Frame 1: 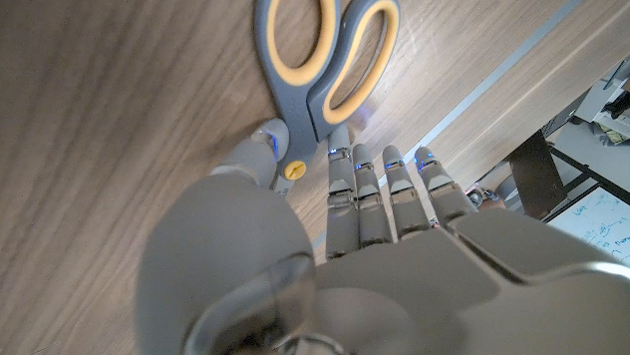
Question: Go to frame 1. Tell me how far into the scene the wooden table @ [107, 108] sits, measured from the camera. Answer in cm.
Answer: roughly 10.2 centimeters

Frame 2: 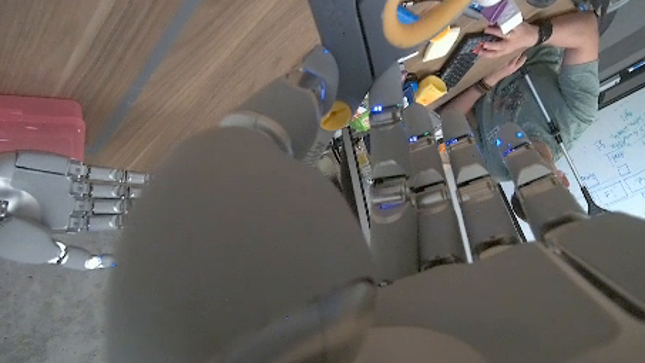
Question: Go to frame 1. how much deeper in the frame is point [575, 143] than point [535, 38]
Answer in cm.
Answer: roughly 144.2 centimeters

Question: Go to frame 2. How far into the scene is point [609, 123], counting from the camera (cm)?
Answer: roughly 142.7 centimeters

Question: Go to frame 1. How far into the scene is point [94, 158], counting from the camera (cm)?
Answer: roughly 11.2 centimeters

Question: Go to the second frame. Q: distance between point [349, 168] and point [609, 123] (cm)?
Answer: roughly 152.2 centimeters

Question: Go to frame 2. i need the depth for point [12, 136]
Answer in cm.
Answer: roughly 49.1 centimeters

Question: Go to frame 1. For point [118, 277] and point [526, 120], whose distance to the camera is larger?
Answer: point [526, 120]

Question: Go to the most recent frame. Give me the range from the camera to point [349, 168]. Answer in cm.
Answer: roughly 80.1 centimeters

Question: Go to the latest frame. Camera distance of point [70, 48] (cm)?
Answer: roughly 46.4 centimeters

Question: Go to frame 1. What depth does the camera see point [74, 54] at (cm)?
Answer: roughly 8.8 centimeters

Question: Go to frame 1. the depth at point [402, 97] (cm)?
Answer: roughly 18.4 centimeters

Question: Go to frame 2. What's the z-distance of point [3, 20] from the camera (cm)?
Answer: roughly 41.0 centimeters

